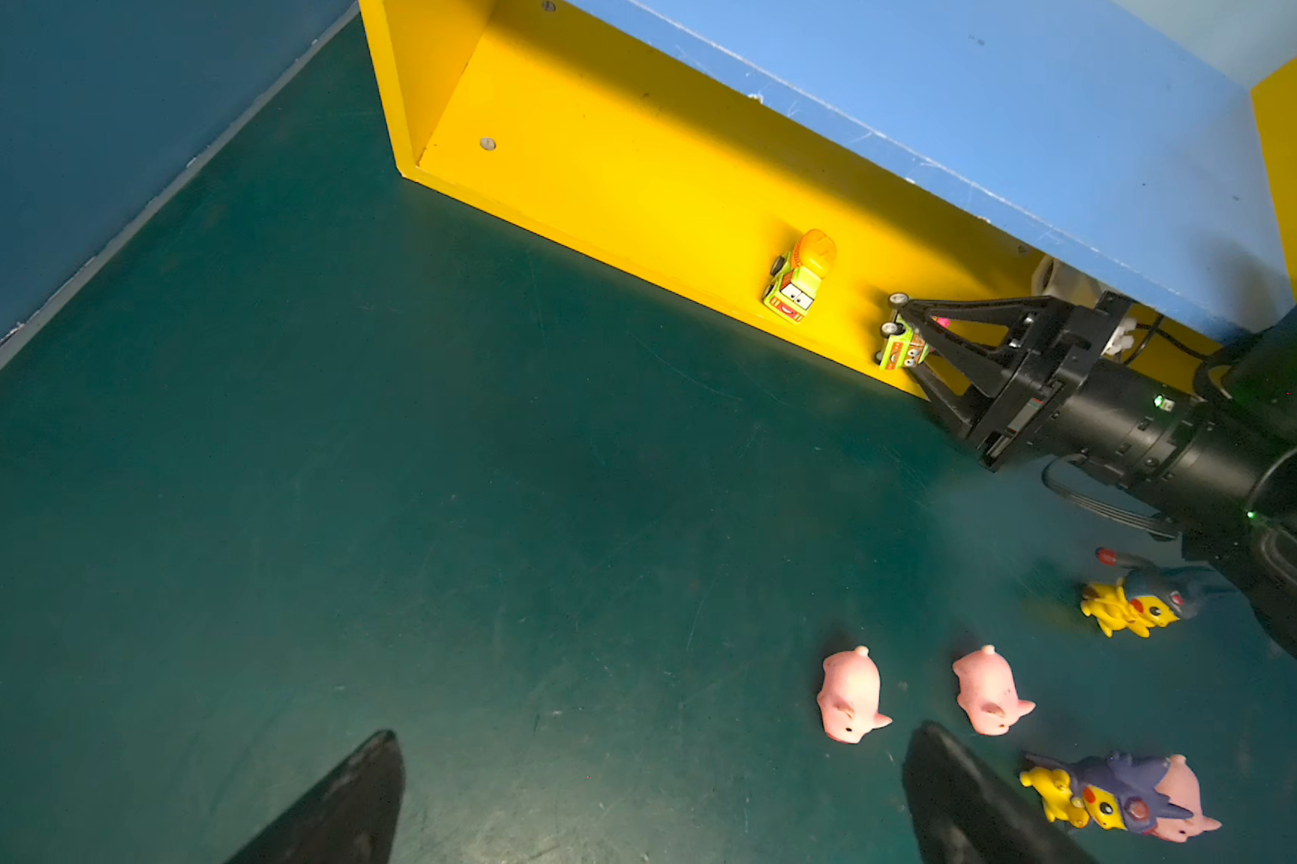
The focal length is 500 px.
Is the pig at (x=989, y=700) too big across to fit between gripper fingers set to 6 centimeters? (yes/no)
no
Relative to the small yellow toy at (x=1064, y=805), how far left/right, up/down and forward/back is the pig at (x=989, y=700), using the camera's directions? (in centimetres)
4.3 to the left, then 5.7 up, then 0.3 forward
